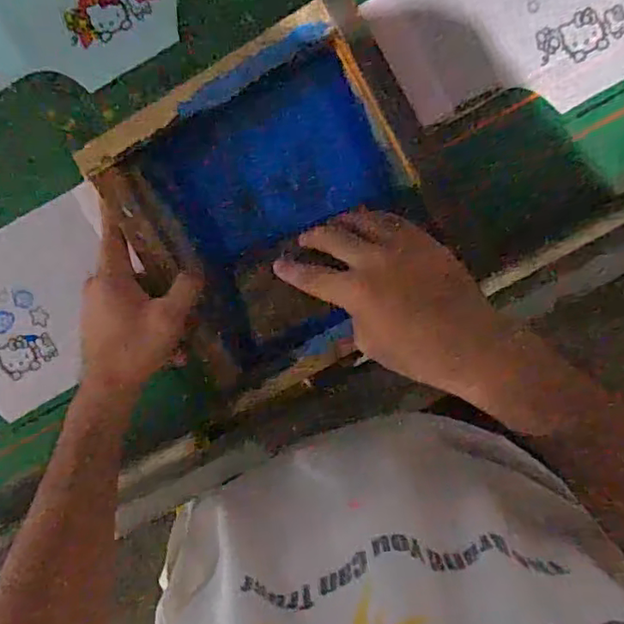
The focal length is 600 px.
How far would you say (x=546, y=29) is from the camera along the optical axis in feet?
1.622

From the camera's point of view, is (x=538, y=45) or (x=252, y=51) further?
(x=538, y=45)

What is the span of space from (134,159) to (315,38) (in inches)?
6.57

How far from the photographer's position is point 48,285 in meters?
0.515

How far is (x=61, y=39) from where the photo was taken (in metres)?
0.484

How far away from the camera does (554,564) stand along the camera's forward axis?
0.335m

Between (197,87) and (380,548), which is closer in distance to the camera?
(380,548)

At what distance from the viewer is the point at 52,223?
19.89 inches

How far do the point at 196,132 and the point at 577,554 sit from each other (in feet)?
1.245

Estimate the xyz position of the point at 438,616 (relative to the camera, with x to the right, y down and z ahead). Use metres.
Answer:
(0.056, 0.136, 0.279)

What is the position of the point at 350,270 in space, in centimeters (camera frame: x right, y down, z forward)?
(2.6, -2.9, 42.2)

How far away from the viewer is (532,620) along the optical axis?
27.5 centimetres

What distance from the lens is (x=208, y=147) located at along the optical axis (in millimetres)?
469

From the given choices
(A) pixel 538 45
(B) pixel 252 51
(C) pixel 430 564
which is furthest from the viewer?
(A) pixel 538 45

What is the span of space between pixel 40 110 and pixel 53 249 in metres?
0.119

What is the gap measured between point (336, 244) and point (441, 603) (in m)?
0.240

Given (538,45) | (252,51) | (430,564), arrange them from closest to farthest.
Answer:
(430,564) < (252,51) < (538,45)

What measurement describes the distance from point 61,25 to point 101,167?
13.7cm

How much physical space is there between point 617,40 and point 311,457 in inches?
16.11

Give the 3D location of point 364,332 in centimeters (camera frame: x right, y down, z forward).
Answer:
(3.5, 1.4, 41.8)

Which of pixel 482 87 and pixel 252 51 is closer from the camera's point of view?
pixel 252 51

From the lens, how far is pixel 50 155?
0.498m

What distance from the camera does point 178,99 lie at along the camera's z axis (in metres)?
0.455
